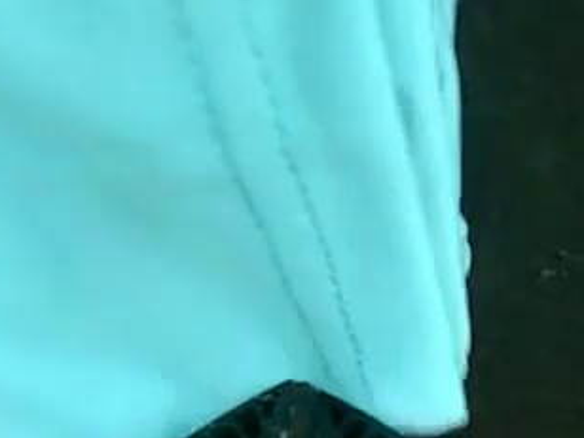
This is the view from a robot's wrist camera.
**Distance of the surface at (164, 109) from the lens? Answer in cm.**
About 12.7 centimetres

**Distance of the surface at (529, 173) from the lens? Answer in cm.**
About 12.8 centimetres

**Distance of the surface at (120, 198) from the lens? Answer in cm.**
About 13.6 centimetres

